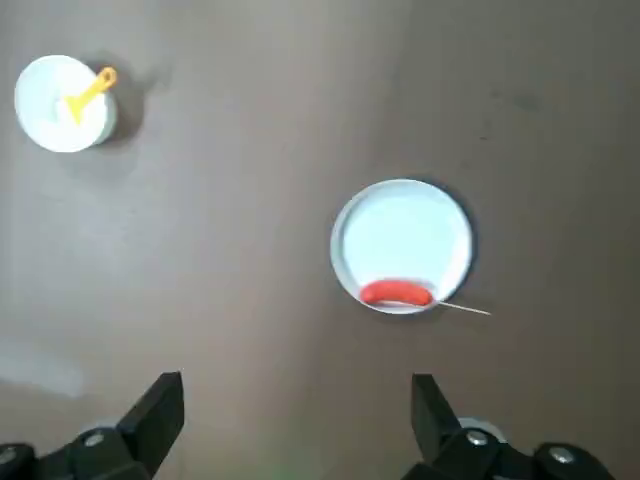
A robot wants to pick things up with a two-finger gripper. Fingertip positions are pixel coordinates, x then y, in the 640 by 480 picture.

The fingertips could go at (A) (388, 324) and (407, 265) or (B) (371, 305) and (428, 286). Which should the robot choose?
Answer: A

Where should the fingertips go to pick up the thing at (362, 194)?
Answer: [[396, 317], [404, 273]]

